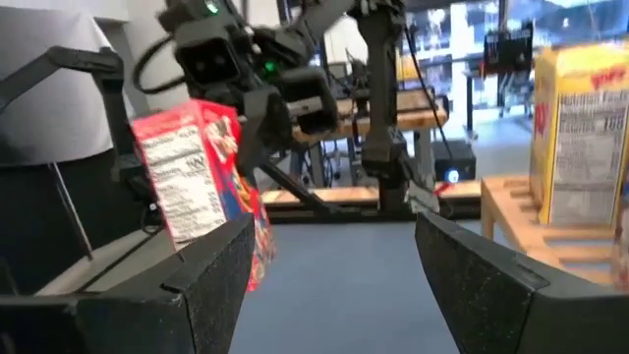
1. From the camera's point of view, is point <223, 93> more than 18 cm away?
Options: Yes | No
Yes
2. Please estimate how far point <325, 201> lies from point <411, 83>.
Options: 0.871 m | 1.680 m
1.680 m
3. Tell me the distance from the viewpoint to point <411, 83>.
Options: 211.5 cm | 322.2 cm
211.5 cm
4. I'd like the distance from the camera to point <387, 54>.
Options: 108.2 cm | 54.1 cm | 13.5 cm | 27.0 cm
54.1 cm
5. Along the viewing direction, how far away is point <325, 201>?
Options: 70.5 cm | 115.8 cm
70.5 cm
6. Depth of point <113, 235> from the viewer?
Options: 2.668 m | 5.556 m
2.668 m
